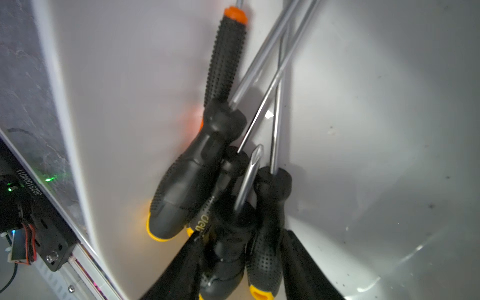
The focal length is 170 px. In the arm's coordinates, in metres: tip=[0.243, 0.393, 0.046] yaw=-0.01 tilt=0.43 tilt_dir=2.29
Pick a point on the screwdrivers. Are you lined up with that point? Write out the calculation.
Screwdrivers: pixel (225, 160)
Where the gripper would land: (241, 242)
Error right in the image ≈ -0.008 m
Error up in the image ≈ 0.044 m
Image right, in the arm's axes = (cos(yaw), sin(yaw)) = (cos(-0.01), sin(-0.01)) = (1.000, -0.010)
Image up, in the arm's axes = (-sin(yaw), cos(yaw)) = (0.010, 1.000)
Move = error right × image right + error up × image up = -0.008 × (1.000, -0.010) + 0.044 × (0.010, 1.000) = (-0.008, 0.044) m
Target = tip + move = (0.243, 0.393) + (-0.008, 0.044) = (0.235, 0.437) m
Distance to move = √((-0.008)² + 0.044²) = 0.045 m
Lined up (within 0.02 m)? 0.045 ≥ 0.02, so no
